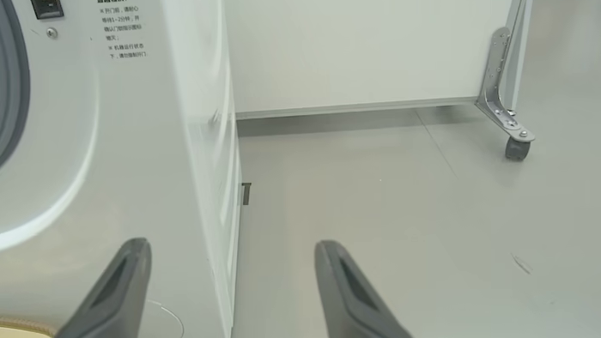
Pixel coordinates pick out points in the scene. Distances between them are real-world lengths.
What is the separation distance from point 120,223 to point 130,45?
6.71 inches

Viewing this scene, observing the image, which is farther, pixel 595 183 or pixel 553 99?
pixel 553 99

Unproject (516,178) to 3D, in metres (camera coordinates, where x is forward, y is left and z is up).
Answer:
(0.893, -0.399, -0.021)

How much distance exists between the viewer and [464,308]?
24.48 inches

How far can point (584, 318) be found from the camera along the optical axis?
0.613m

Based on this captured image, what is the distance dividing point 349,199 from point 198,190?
49.8 centimetres

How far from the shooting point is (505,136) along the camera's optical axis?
103.2cm

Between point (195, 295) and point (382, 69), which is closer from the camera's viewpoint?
point (195, 295)

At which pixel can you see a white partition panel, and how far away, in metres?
[355,9], 0.903 metres

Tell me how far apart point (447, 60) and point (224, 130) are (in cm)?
59.3

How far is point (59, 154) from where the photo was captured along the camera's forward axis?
1.154 feet

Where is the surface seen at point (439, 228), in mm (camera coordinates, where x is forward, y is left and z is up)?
(766, -228, -102)

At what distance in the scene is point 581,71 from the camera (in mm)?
1343

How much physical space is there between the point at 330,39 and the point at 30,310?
750mm

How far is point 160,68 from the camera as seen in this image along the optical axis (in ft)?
1.006

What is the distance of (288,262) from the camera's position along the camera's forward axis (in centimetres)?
68.9

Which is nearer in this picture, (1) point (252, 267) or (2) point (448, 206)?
(1) point (252, 267)

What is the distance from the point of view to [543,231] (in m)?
0.765
